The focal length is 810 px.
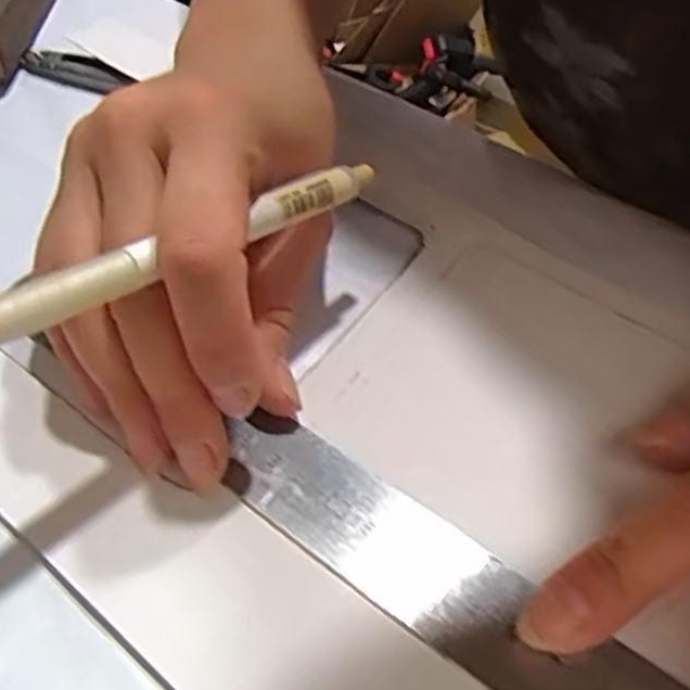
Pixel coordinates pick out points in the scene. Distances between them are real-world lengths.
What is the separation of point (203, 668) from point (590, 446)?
0.114 m

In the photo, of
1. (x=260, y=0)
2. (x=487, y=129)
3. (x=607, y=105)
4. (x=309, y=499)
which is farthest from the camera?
(x=487, y=129)

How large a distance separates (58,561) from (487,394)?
12.2 cm

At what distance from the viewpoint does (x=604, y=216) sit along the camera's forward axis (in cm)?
29.1

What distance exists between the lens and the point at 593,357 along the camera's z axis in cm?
25.1

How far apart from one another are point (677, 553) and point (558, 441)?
46mm

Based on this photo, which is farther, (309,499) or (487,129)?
(487,129)

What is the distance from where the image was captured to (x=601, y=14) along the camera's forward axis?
22.7 centimetres

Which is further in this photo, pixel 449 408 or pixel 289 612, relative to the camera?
pixel 449 408

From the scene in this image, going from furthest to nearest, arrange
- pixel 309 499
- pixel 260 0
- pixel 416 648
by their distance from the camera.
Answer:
pixel 260 0 → pixel 309 499 → pixel 416 648

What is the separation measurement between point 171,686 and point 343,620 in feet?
0.132

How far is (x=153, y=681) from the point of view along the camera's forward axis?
0.610 feet

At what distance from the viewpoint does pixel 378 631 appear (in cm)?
19.5

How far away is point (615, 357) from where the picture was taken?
0.823 ft

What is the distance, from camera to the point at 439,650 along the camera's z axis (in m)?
0.194

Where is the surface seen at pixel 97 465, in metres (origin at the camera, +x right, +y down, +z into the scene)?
(-0.066, 0.032, 0.219)

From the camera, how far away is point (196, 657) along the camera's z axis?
19.0 centimetres

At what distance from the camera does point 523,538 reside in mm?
210

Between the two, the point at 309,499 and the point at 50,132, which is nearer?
the point at 309,499

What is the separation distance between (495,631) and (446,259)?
116 mm

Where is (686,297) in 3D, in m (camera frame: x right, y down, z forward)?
(0.107, -0.016, 0.265)

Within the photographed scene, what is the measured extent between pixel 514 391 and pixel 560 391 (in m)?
0.013

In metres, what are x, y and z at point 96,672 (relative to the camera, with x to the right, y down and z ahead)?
(-0.055, 0.071, 0.187)
